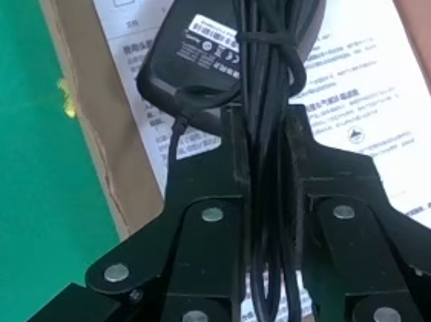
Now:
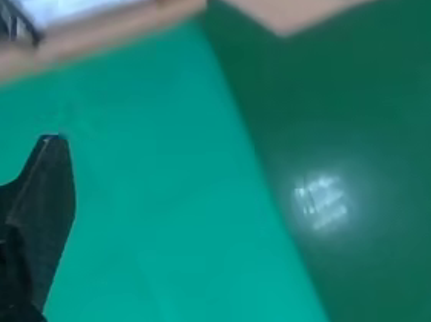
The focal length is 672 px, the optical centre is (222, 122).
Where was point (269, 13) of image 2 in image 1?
out of view
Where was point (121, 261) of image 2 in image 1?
out of view
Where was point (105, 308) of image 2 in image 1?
out of view
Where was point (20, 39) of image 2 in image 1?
out of view
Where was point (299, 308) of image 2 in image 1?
out of view
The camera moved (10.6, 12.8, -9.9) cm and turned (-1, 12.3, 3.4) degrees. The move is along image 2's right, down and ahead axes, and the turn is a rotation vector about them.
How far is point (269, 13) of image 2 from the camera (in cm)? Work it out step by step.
Match in image 1: out of view, so can't triangulate
Depth by eye ≈ 42.4 cm
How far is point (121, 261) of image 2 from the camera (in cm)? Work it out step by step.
Match in image 1: out of view, so can't triangulate
Depth by eye ≈ 40.3 cm
